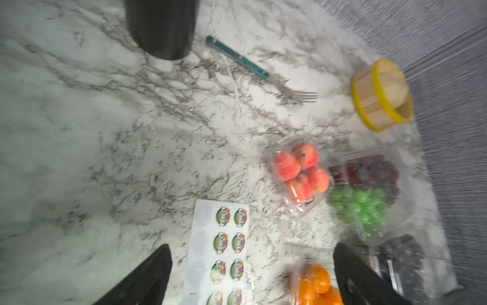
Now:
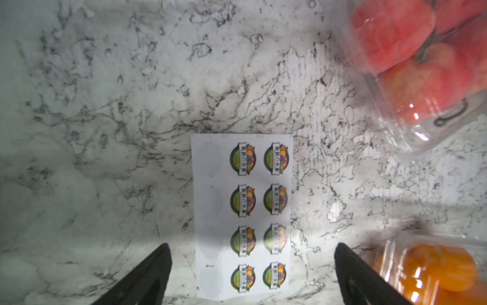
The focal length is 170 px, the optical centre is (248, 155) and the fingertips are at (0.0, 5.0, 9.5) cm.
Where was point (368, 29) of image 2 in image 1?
[280, 166]
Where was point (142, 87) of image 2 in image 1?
[172, 169]
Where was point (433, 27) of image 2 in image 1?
[300, 168]
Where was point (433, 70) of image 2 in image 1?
[301, 183]
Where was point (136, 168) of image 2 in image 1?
[155, 217]
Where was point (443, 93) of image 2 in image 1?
[306, 192]
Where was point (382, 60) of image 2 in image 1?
[285, 177]
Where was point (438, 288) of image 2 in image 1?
[315, 293]
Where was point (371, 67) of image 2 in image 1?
[281, 178]
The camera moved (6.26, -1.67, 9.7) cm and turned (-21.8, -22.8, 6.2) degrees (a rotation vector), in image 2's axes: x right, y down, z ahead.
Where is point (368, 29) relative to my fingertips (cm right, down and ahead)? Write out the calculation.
Match in image 1: (280, 166)
Lens distortion: small, but non-square pixels can throw off triangulation
Estimated depth ≈ 8.7 cm
Right of the camera ≈ 6.1 cm
Down from the camera ≈ -6.1 cm
Offset = (right, down, depth) − fingertips = (6.1, -6.1, 8.7) − (0.0, 5.0, 9.5) = (6.1, -11.1, -0.8) cm
If I closed now, would that point be between the fingertips? no
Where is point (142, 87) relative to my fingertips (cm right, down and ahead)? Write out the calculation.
Match in image 1: (172, 169)
Lens distortion: small
Corrected for the turn = (172, 169) rotated by (21.8, 22.8, -6.2) degrees = (242, 108)
Disparity in x = 242 − 142 = 100 px
Pixels from centre = 242 − 248 = -6 px
Depth = (focal length × move right − pixels from centre × move ahead) / disparity = (170 × 6.26 − (-6) × 9.7) / 100 = (1064.2 − (-58.2)) / 100 = 1122.4 / 100 = 11.2 cm
Right of the camera ≈ -7.1 cm
Down from the camera ≈ -4.2 cm
Offset = (right, down, depth) − fingertips = (-7.1, -4.2, 11.2) − (0.0, 5.0, 9.5) = (-7.1, -9.2, 1.7) cm
If I closed now, would that point be between the fingertips? no
